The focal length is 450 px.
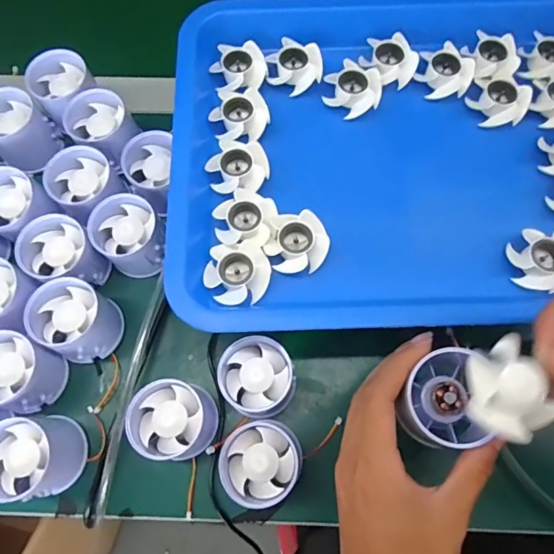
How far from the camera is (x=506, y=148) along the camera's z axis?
34.1 cm

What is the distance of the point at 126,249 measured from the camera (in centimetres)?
36.4

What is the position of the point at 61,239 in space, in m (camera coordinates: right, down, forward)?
(-0.169, -0.030, 0.362)

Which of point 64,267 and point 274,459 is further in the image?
point 64,267

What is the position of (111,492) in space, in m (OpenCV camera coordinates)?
(-0.121, 0.158, 0.337)

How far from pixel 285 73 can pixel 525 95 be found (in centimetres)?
18.2

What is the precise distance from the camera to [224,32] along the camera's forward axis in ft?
1.167

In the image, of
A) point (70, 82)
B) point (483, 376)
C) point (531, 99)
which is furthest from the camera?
point (70, 82)

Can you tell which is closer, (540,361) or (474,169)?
(540,361)

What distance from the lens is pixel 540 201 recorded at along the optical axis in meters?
0.324

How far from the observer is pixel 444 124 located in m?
0.352

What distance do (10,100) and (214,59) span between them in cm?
18.9

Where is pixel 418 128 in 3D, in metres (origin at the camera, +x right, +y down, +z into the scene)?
(0.112, -0.118, 0.355)

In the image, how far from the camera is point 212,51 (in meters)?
0.356

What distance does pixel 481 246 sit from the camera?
32.7 centimetres

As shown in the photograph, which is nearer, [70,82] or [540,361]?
[540,361]

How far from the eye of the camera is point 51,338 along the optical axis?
0.338 meters

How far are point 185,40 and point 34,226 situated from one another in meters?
0.182

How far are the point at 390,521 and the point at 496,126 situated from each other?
0.287 meters

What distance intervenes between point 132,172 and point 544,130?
32.4cm

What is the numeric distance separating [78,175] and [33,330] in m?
0.130

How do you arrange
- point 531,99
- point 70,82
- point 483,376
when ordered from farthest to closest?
point 70,82
point 531,99
point 483,376

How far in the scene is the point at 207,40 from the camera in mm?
352
